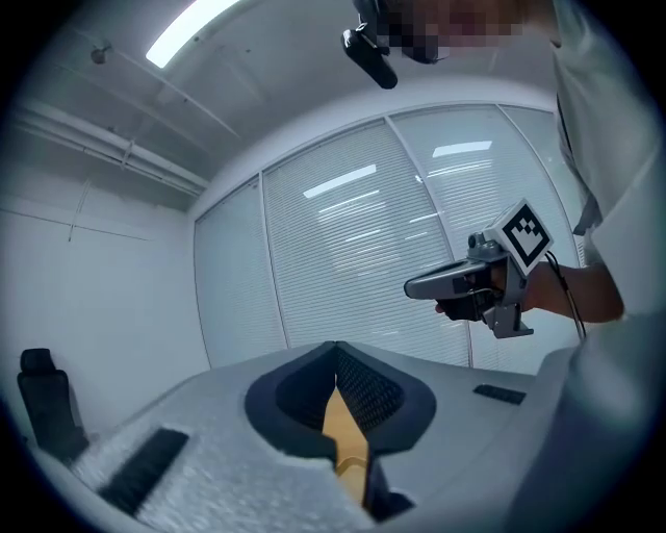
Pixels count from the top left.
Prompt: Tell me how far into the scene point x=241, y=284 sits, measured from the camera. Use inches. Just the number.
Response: 45.3

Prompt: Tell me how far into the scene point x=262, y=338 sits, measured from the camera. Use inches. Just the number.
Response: 41.3

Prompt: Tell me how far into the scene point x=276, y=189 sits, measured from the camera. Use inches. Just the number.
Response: 44.6

